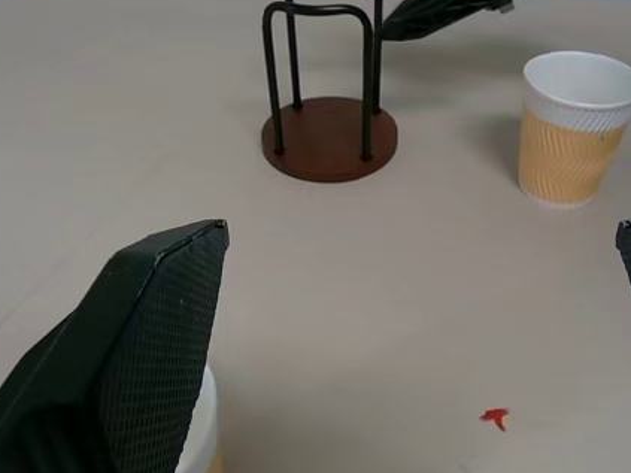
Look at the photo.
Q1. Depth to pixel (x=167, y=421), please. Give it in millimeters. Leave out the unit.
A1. 80

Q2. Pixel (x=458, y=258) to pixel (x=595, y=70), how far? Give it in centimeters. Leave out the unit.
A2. 14.8

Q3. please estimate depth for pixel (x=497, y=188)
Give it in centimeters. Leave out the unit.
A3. 38.5

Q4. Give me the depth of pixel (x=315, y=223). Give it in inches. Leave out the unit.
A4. 14.8

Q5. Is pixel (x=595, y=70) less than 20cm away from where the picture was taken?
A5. no

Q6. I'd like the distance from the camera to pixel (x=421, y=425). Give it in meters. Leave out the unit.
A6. 0.272

